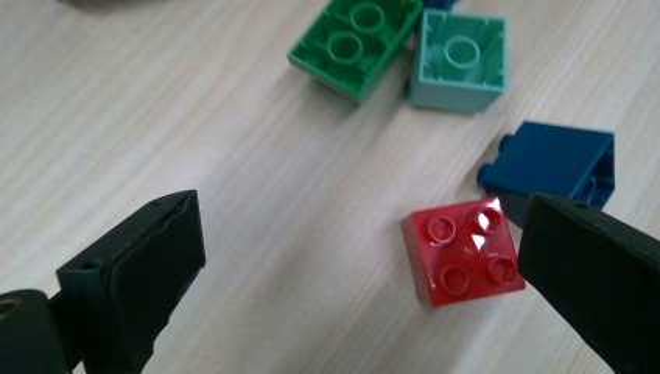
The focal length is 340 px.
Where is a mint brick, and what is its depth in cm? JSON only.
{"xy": [458, 58], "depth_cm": 13.3}
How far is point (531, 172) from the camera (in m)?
0.115
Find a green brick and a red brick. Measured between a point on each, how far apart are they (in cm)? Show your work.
Green brick: at (354, 41), depth ≈ 12.9 cm
Red brick: at (463, 251), depth ≈ 11.1 cm
Difference across the image ≈ 8.4 cm
Depth difference = 12.9 - 11.1 = 1.8 cm
Distance = √(difference across the image² + depth difference²) = √(8.4² + 1.8²) = 8.6 cm
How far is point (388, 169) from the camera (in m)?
0.139
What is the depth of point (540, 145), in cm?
11.9
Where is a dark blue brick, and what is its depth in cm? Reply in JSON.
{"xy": [553, 161], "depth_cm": 11.3}
